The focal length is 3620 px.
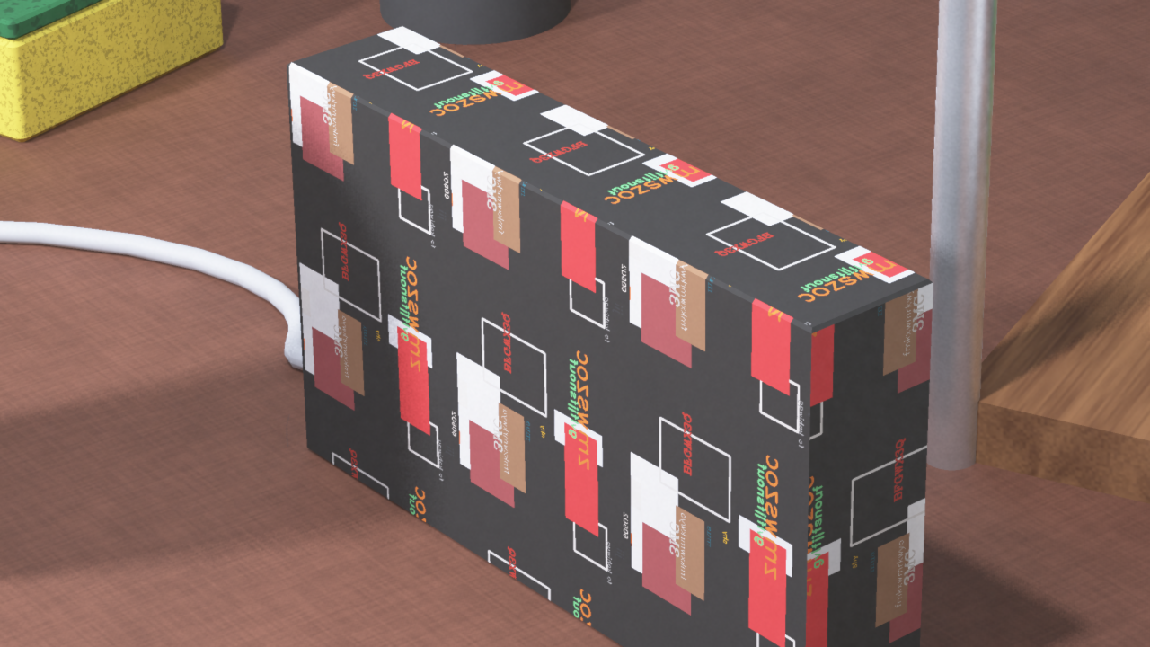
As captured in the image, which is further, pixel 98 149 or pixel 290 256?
pixel 98 149

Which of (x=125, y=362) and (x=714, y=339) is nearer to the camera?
(x=714, y=339)

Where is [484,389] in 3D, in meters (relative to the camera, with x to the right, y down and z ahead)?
(-0.020, 0.015, 0.820)

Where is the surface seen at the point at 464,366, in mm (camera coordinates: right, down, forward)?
(-25, 10, 824)

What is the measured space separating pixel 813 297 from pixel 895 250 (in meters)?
0.255

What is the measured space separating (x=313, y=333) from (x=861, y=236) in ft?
0.616

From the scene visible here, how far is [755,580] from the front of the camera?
762 millimetres

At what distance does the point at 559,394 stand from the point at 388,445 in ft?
0.249

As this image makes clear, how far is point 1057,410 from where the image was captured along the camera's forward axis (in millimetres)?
869

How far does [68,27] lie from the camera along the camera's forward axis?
1.053m

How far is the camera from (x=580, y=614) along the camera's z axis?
81.8 cm

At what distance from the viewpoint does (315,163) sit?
847mm

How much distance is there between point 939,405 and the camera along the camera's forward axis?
0.871m

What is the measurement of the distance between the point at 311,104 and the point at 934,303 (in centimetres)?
15.5

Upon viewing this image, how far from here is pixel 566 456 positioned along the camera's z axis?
31.60 inches

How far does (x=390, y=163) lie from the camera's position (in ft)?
2.696

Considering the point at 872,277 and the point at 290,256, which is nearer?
the point at 872,277

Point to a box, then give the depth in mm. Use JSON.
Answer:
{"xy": [605, 360], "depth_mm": 780}
